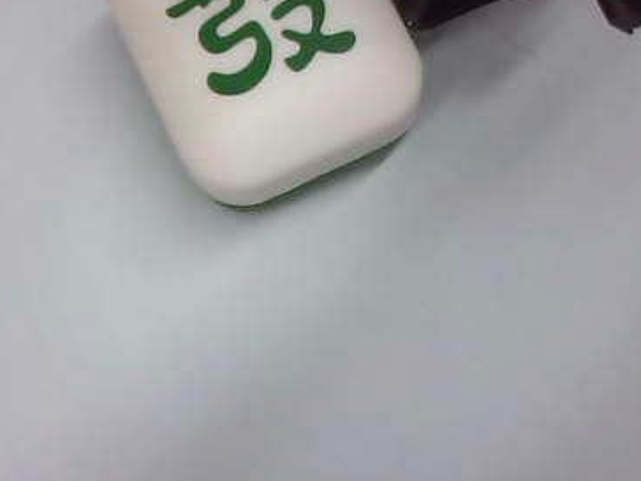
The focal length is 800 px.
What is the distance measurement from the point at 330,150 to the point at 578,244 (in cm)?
11.1

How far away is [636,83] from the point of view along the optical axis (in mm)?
330

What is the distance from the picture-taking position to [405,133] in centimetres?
31.9

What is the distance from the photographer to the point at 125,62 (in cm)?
31.7

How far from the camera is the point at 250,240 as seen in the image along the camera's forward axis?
1.002ft

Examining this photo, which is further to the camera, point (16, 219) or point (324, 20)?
point (16, 219)

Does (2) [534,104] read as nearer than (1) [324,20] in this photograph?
No

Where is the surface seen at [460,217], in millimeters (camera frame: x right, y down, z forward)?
(55, -9, 313)

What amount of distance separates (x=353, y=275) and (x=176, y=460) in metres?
0.09

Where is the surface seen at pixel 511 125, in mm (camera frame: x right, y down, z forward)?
(78, -46, 322)

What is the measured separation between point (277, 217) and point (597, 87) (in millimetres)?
144

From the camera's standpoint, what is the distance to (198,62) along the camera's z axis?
10.27 inches

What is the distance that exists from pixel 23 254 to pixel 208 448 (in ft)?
0.32

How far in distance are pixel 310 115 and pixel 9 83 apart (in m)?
0.13

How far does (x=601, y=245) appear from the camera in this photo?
31.4cm

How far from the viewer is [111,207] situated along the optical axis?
11.98 inches

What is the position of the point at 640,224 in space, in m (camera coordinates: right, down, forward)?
(0.128, -0.006, 0.317)

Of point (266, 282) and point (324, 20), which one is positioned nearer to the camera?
point (324, 20)

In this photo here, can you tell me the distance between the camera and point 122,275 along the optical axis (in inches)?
11.78

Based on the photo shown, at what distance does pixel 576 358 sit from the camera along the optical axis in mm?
305
